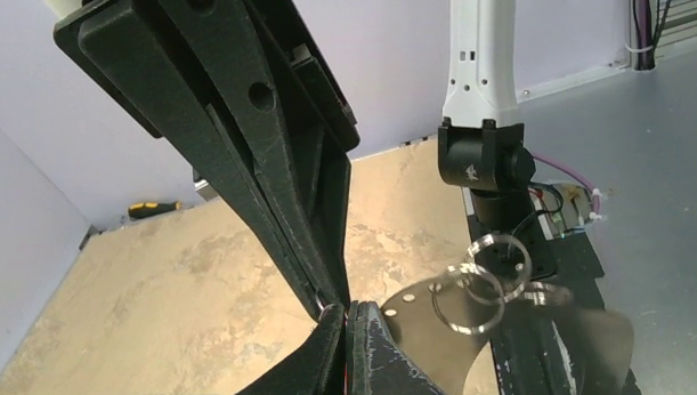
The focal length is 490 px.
- Which sits in front relative to the camera, the spot at (x=274, y=159) or the spot at (x=671, y=223)?
- Closer: the spot at (x=274, y=159)
- The spot at (x=575, y=379) to the spot at (x=475, y=82), how far?
- The distance is about 283 millimeters.
- How far from the spot at (x=671, y=223) is the spot at (x=663, y=185)?
- About 60 millimeters.
- The spot at (x=281, y=241) and the spot at (x=475, y=82): which one is nearer to the camera?
- Pretty sure it's the spot at (x=281, y=241).
- Depth estimate for the spot at (x=663, y=185), please.
- Close to 526 millimeters.
- What's the straight distance from the spot at (x=274, y=159) over to the spot at (x=574, y=299)?
- 398 millimeters
- The spot at (x=574, y=299) — depth?
- I'd estimate 459 millimeters.
- I'd like the distance from the camera to the spot at (x=575, y=379).
- It's about 402 millimeters away.
